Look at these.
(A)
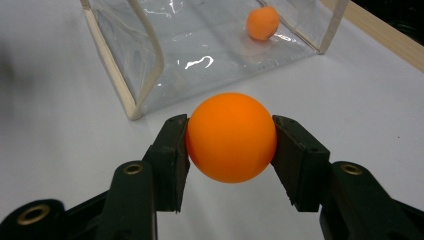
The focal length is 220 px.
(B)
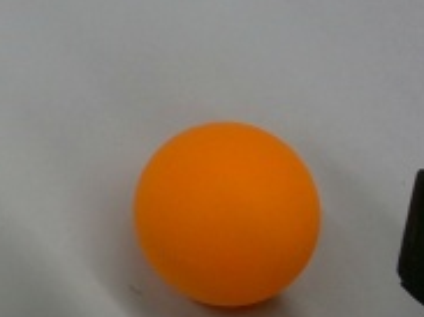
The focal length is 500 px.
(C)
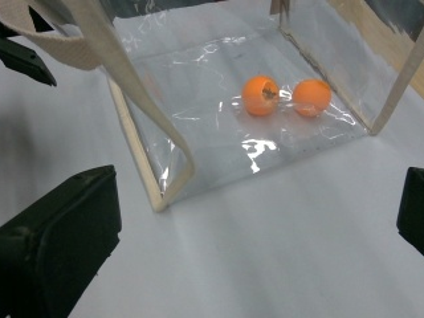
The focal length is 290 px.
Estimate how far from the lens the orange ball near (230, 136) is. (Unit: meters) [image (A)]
About 0.072 meters.

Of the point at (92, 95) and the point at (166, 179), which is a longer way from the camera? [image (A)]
That's the point at (92, 95).

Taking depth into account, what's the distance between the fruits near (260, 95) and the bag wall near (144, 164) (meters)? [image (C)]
Just about 0.135 meters.

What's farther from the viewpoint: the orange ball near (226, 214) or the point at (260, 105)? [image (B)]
It's the point at (260, 105).

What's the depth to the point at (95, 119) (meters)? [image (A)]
0.203 meters from the camera.

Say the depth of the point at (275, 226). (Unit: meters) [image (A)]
About 0.159 meters from the camera.

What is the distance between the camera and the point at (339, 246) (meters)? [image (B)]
Estimated at 0.135 meters.

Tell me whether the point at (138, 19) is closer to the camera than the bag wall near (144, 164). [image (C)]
no

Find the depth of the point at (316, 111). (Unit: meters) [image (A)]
It's about 0.221 meters away.

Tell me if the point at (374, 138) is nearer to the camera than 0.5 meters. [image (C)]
yes

